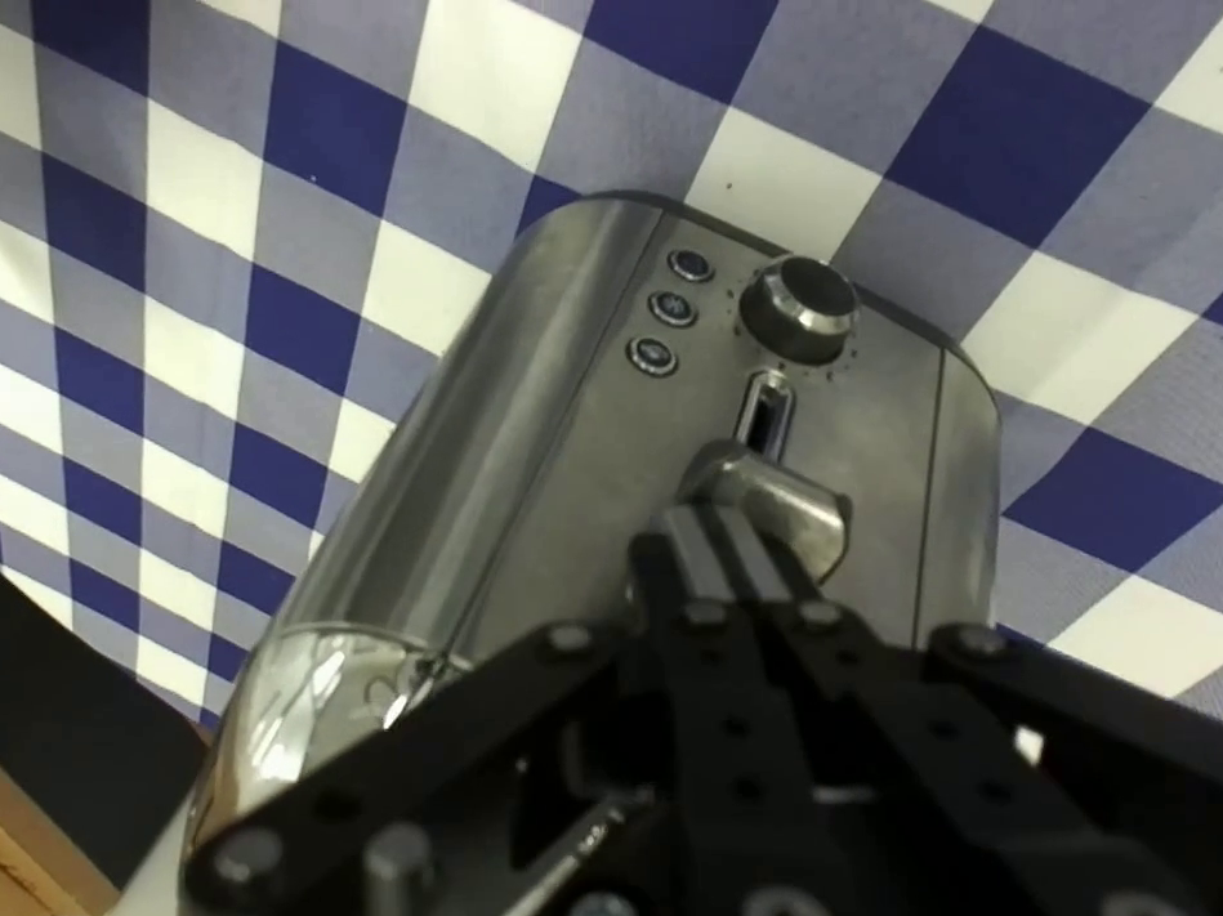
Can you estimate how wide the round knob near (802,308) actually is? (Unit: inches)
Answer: approx. 1.0 in
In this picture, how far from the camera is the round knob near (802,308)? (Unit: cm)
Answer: approx. 22.3 cm
